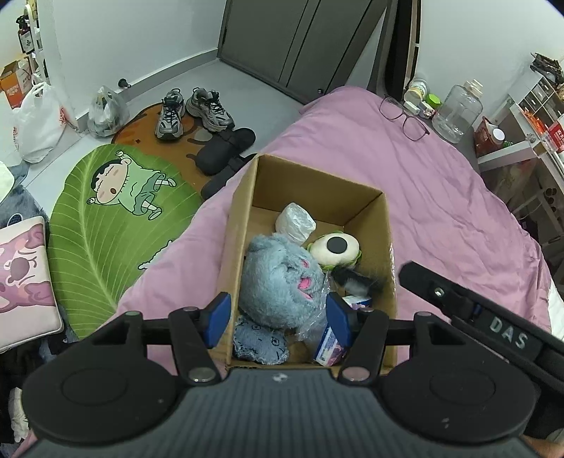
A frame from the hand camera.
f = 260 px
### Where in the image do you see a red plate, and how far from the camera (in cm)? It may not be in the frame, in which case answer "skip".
skip

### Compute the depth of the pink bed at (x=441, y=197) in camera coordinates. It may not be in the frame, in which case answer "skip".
about 46.4 cm

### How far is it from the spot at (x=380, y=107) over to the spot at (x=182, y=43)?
about 109.4 cm

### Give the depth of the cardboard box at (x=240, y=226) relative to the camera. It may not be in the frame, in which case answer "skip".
about 23.2 cm

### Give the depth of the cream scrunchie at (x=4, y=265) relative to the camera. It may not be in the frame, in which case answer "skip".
skip

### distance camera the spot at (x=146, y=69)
about 94.6 cm

